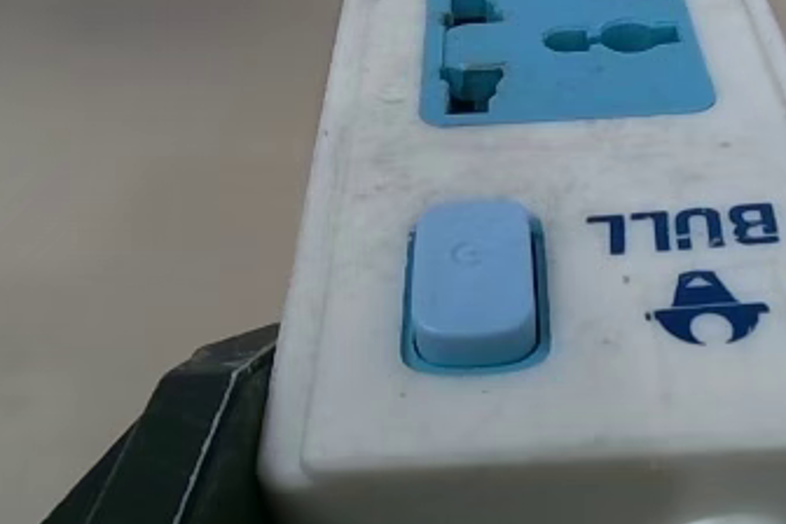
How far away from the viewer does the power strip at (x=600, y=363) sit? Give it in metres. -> 0.077 metres.
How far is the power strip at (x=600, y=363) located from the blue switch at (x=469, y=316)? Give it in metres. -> 0.012 metres.
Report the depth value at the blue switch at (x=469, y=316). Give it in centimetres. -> 7.5 centimetres.
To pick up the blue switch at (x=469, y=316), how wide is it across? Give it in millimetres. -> 11 millimetres.
